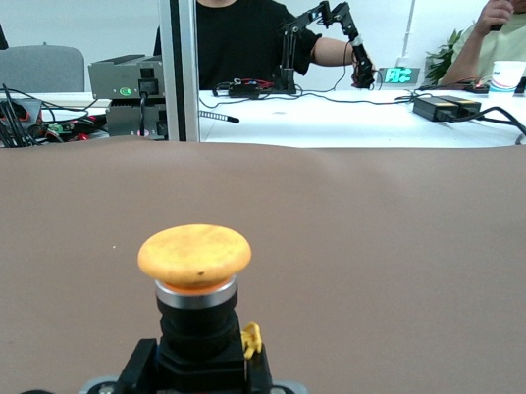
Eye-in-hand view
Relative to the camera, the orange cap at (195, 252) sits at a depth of 12.6 centimetres.
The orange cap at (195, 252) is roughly 3.8 centimetres across.
